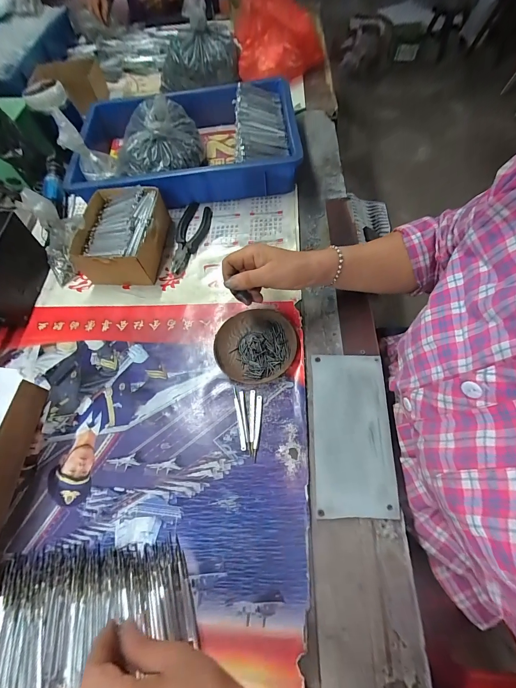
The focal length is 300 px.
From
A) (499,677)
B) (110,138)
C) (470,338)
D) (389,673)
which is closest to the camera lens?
(470,338)

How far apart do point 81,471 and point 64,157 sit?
0.639 metres

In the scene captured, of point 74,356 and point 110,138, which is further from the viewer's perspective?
point 110,138

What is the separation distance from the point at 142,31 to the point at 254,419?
1.079m

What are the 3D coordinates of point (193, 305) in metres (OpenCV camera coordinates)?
(-0.107, -0.064, 0.490)

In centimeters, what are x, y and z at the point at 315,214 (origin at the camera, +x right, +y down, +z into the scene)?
(10.7, -24.1, 55.2)

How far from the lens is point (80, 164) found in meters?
0.539

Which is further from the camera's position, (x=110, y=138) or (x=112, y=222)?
(x=110, y=138)

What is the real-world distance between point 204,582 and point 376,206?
1.412 m

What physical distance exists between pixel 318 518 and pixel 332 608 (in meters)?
0.082

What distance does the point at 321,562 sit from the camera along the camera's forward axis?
1.075 ft

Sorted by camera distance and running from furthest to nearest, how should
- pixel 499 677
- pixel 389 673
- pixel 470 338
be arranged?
pixel 499 677
pixel 389 673
pixel 470 338

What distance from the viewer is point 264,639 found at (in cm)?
30.3

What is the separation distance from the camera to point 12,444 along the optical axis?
1.273ft

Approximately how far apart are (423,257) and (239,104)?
0.483 metres

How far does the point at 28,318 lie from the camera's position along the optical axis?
1.624ft

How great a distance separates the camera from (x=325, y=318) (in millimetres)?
457

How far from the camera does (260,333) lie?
448mm

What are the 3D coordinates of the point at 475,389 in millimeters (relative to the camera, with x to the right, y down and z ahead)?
(173, 36, 236)

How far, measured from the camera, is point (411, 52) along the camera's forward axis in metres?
1.943

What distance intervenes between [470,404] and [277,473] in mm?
225

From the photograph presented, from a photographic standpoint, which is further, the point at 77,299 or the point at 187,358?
the point at 77,299

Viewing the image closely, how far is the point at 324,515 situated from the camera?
0.341 metres
